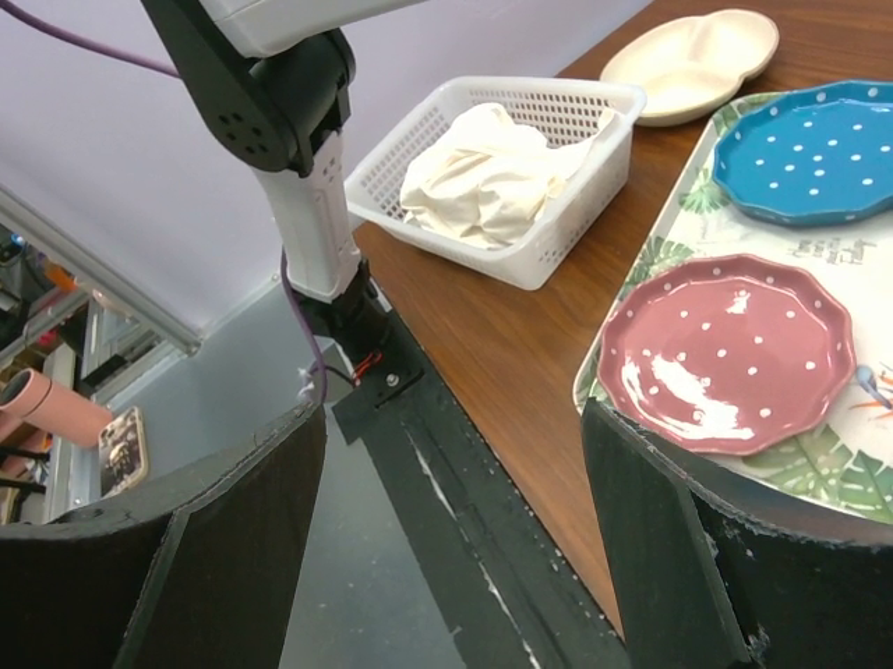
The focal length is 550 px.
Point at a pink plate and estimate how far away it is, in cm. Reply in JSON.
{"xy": [727, 351], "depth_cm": 46.2}
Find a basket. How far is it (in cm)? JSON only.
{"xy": [563, 108], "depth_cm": 66.5}
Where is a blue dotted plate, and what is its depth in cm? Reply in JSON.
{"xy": [804, 160], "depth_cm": 54.0}
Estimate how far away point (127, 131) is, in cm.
68.7
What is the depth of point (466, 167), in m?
0.635
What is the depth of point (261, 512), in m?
0.099
